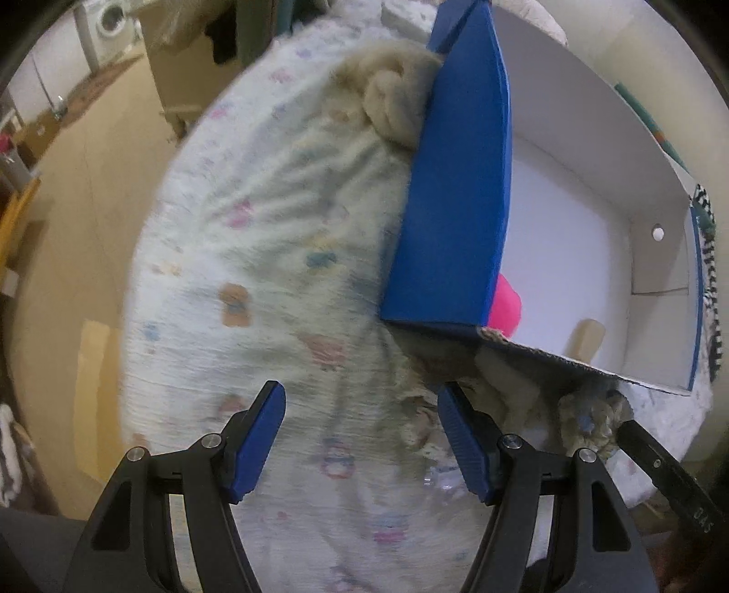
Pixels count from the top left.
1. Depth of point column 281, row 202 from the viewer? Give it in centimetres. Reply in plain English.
It's about 18.6 cm away.
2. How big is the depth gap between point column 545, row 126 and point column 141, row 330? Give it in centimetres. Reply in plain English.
It's 5.2 cm farther away.
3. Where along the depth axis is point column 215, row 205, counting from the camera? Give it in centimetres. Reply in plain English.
Around 17.7 cm.
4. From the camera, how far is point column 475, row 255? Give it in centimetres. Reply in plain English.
8.5 cm, roughly.
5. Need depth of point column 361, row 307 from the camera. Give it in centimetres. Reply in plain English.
That's 17.4 cm.
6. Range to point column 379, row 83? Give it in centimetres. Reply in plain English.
18.1 cm, roughly.
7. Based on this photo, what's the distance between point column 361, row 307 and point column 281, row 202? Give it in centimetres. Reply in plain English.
It comes to 9.6 cm.
